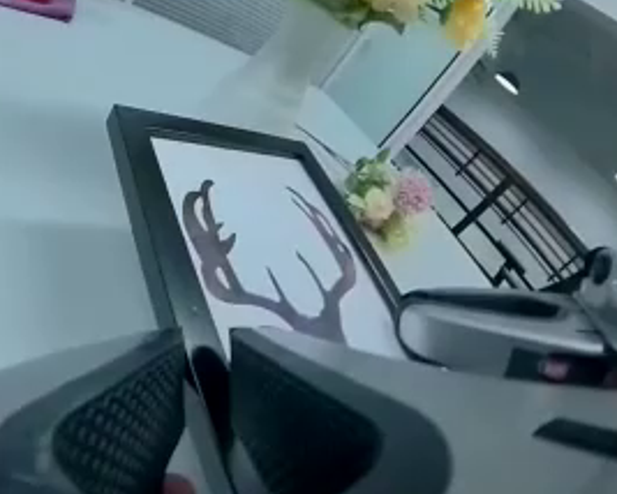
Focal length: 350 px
Query: Now determine: the surface at (313, 47) or the surface at (380, 58), which is farther from the camera?
Result: It would be the surface at (380, 58).
Query: Now determine: the surface at (320, 10) or the surface at (523, 107), which is farther from the camera?
Result: It would be the surface at (523, 107).
Query: Now determine: the surface at (21, 317) or the surface at (451, 132), which is farther from the camera?
Result: It would be the surface at (451, 132).
Query: Depth to the surface at (276, 391), please. In millimeters, please.
Result: Roughly 95 mm from the viewpoint.
